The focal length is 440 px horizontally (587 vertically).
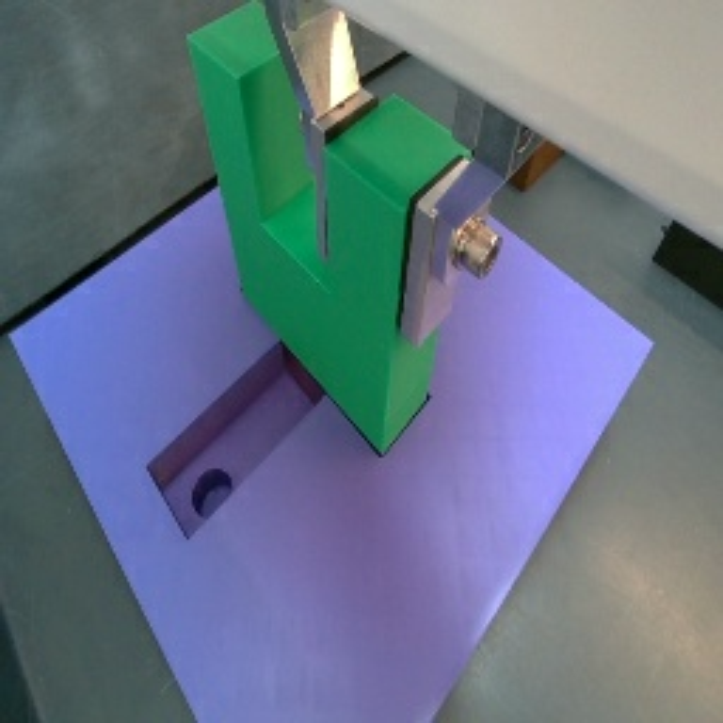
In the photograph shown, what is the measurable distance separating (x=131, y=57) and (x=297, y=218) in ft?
0.745

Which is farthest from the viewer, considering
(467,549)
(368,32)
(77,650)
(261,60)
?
(368,32)

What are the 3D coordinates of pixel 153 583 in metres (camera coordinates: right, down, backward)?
(-0.076, 0.063, -0.168)

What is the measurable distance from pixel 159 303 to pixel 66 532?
0.340ft

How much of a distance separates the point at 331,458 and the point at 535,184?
269 millimetres

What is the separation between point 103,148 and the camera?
0.310 meters

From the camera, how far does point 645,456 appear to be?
25.0 centimetres

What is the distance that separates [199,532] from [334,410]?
6.8 centimetres

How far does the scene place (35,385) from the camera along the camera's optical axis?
20.9cm

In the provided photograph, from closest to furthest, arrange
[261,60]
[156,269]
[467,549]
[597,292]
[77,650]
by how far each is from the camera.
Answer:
[261,60] < [467,549] < [77,650] < [156,269] < [597,292]

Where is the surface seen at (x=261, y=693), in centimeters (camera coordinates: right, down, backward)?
(-3.2, 8.5, -15.2)

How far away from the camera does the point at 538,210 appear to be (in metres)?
0.343

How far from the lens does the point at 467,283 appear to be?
9.29 inches

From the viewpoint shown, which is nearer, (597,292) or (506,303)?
(506,303)

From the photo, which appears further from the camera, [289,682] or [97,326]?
[97,326]

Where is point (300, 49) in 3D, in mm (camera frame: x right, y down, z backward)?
(-14, -63, -118)

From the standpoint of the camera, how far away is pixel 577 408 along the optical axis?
0.660ft

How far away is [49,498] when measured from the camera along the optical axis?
0.787ft

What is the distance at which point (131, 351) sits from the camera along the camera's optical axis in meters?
0.217

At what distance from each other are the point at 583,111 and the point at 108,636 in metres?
0.243

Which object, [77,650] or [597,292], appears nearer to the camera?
[77,650]

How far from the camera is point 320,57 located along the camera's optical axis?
123 mm

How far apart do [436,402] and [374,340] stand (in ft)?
0.202
